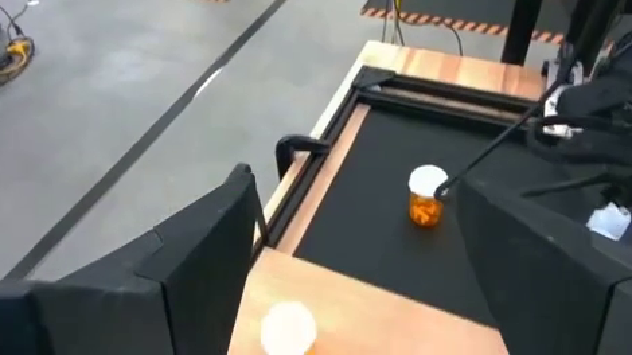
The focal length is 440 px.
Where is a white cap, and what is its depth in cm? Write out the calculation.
Location: (287, 327)
Endpoints: (260, 328), (316, 328)
Size in the image = 316 − 260 = 56 px
Physical size ≈ 4.7 cm
Depth = focal length × physical size ÷ size in the image = 440 × 4.7 ÷ 56 = 36.9 cm
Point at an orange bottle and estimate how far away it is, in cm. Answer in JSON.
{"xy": [425, 198], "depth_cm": 50.5}
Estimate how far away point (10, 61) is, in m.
2.43
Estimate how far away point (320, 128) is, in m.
0.67
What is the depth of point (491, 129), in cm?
64.6
